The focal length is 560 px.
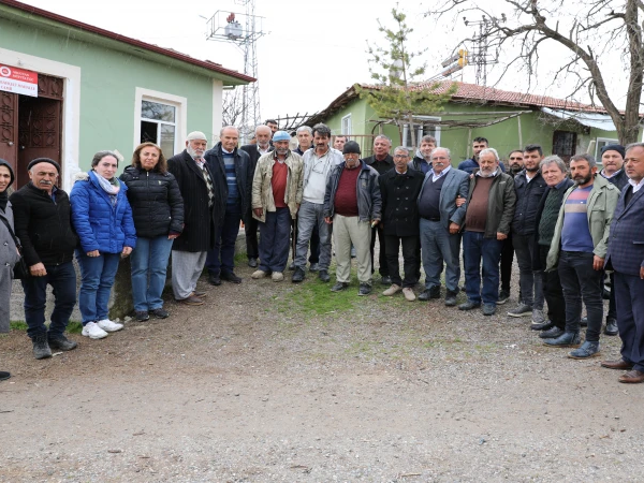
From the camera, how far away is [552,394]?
4318mm

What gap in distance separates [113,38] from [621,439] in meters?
10.8

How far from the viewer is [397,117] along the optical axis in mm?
18275

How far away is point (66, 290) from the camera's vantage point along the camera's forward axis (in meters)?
5.39

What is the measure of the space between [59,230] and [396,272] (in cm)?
406

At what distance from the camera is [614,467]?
3.17 metres

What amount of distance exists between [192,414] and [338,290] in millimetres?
3661

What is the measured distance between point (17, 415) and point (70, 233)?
1861mm

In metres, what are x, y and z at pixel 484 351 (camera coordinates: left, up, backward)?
(-1.60, -1.08, -5.44)

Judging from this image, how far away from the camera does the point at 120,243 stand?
19.6 ft

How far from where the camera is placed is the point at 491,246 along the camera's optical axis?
6.54 meters

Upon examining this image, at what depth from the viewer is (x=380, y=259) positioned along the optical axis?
807 cm

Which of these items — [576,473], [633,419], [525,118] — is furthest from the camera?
[525,118]

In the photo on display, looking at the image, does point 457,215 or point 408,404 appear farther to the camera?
point 457,215

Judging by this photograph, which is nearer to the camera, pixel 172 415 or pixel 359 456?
pixel 359 456

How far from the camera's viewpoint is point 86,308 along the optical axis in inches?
234

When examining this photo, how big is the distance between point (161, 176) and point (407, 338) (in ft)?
10.7

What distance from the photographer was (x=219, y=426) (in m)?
3.84

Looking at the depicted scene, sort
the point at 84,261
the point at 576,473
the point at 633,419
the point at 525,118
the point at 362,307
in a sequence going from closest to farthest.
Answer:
1. the point at 576,473
2. the point at 633,419
3. the point at 84,261
4. the point at 362,307
5. the point at 525,118

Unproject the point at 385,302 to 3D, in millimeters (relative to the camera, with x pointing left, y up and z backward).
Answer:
(-815, -770, -7113)

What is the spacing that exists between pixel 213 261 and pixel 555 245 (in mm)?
4414

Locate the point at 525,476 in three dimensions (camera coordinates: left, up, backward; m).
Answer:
(-1.14, -1.32, -3.10)

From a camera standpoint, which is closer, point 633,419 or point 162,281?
point 633,419
